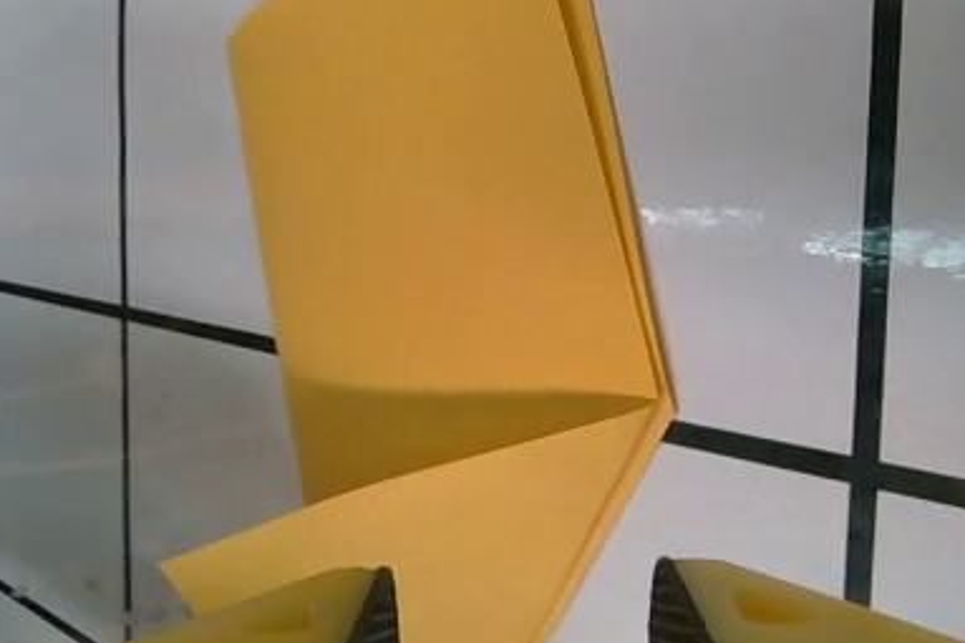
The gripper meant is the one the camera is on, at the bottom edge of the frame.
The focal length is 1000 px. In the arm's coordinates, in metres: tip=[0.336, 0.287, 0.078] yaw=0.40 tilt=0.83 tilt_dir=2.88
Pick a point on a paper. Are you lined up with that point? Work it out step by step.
Paper: at (479, 394)
Spot straight below the gripper: (824, 482)
Gap right in the picture ≈ -0.065 m
Gap up in the picture ≈ 0.008 m
Picture right, in the arm's axes = (cos(yaw), sin(yaw)) = (cos(0.40), sin(0.40)) = (0.921, 0.389)
Picture up, in the arm's axes = (-sin(yaw), cos(yaw)) = (-0.389, 0.921)
Move = gap right × picture right + gap up × picture up = -0.065 × (0.921, 0.389) + 0.008 × (-0.389, 0.921) = (-0.063, -0.018) m
Goal = tip + move = (0.336, 0.287) + (-0.063, -0.018) = (0.273, 0.269) m
Distance to move = √((-0.063)² + (-0.018)²) = 0.066 m
Lined up (within 0.02 m)? 0.066 ≥ 0.02, so no
